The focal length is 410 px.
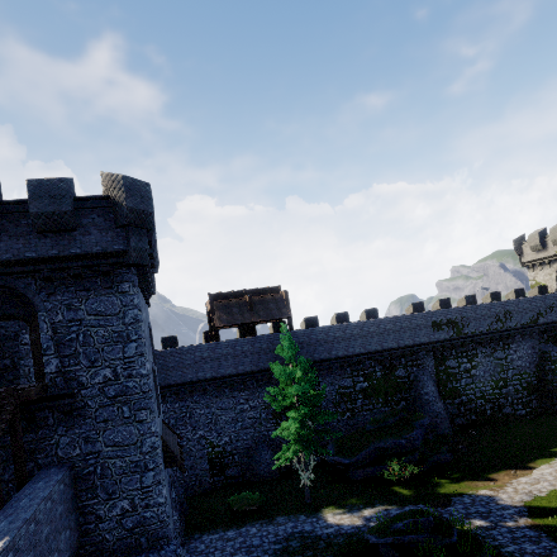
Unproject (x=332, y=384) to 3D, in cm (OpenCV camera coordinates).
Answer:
(427, 864, 3174)

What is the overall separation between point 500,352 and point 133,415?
3349 cm

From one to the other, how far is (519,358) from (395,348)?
12.9 meters

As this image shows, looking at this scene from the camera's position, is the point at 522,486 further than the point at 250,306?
No

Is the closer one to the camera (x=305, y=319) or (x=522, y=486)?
(x=522, y=486)

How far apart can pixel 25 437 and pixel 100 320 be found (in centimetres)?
486

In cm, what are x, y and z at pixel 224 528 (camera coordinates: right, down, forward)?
(-299, 1396, 2091)

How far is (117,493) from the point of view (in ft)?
46.1

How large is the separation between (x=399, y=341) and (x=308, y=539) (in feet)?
61.0

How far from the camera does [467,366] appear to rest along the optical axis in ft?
116

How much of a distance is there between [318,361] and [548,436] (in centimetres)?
1754

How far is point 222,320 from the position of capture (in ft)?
99.1

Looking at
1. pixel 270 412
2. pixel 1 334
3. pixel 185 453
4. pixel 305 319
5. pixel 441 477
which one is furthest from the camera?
pixel 305 319

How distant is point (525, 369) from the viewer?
36.9 m

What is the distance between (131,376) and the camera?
14.9 meters

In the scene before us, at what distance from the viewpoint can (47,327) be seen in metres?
14.3

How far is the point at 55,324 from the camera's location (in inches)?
572

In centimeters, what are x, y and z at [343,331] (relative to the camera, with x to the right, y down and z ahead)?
(516, 441, 3222)

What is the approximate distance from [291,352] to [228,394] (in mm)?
8601

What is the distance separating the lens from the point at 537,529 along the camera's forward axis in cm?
1708

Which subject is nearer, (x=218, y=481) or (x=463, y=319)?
(x=218, y=481)

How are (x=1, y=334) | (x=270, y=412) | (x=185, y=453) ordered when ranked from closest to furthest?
(x=1, y=334) < (x=185, y=453) < (x=270, y=412)

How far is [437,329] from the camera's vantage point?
34542 mm
